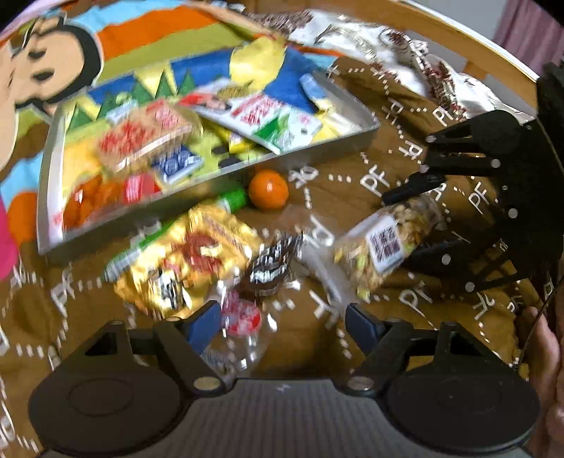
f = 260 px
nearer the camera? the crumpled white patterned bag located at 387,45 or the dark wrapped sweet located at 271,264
dark wrapped sweet
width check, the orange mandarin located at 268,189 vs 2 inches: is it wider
No.
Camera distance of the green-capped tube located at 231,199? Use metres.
0.214
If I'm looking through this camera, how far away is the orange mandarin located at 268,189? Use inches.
8.1
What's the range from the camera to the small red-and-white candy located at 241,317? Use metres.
0.163
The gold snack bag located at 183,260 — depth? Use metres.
0.170
